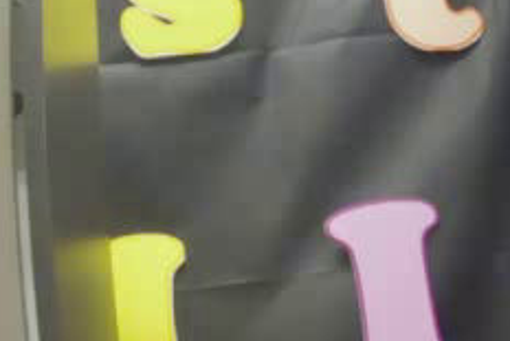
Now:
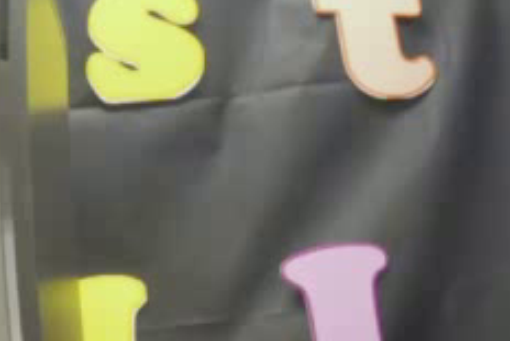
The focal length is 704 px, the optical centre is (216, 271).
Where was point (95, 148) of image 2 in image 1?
[129, 104]
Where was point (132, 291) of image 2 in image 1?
[170, 250]
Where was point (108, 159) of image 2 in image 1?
[143, 115]
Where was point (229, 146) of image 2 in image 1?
[270, 100]
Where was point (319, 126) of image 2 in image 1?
[364, 79]
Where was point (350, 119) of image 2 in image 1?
[396, 72]
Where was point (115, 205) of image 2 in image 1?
[150, 162]
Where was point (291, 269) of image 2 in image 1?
[336, 226]
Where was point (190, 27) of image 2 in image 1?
out of view
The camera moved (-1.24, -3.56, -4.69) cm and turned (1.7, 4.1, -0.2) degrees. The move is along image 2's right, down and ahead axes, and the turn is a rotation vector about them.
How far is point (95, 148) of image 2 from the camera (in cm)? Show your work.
Match in image 1: (129, 104)
Lens distortion: too large to triangulate
Depth by eye: about 102.3 cm
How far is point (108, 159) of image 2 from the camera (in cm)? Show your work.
Match in image 1: (143, 115)
Lens distortion: too large to triangulate
Depth by eye: about 102.4 cm
